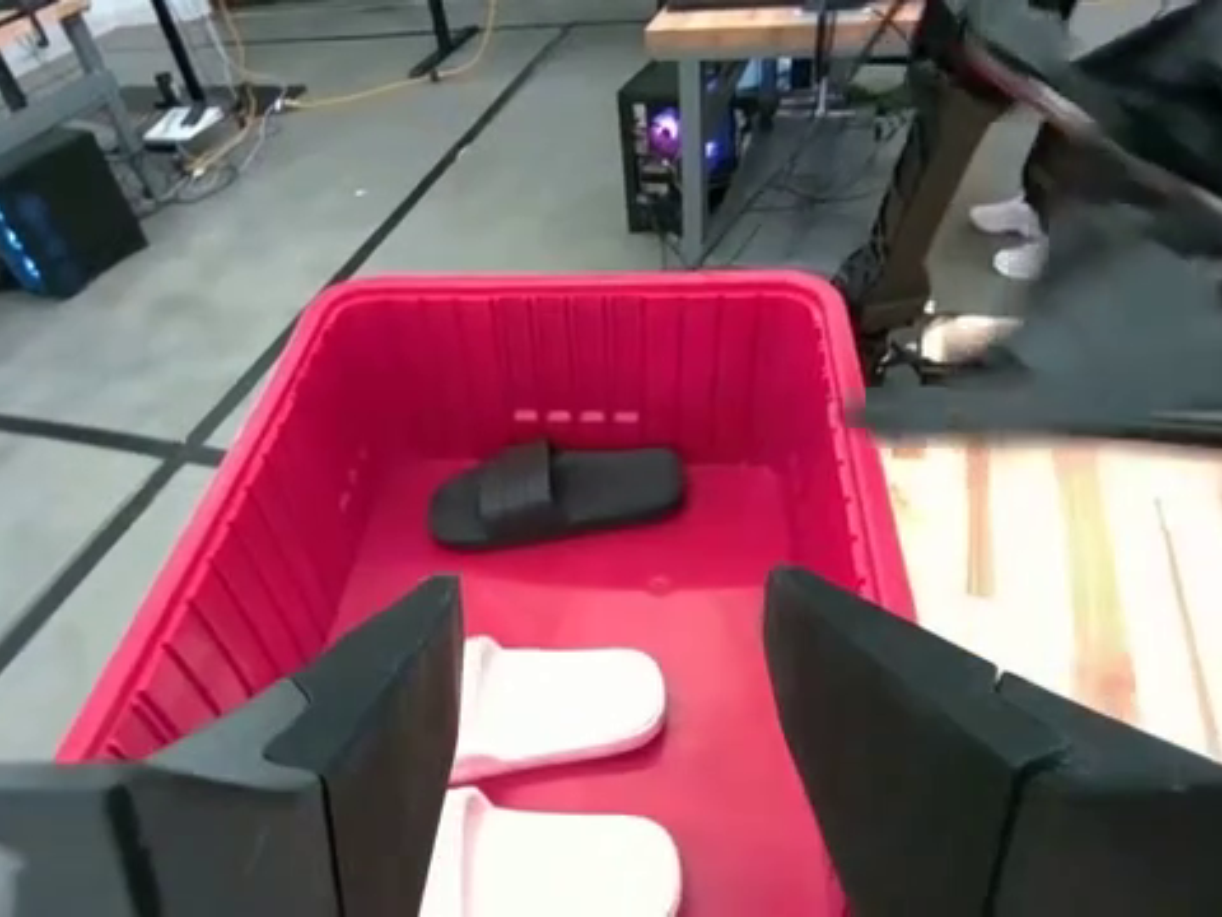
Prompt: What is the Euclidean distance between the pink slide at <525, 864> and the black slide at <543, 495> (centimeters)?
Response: 30.0 cm

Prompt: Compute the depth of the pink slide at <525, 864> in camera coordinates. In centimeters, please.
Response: 52.8 cm

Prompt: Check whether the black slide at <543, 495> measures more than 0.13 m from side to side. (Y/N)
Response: N

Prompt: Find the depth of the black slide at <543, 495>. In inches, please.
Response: 28.3 in

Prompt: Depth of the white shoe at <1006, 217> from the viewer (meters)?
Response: 2.543 m

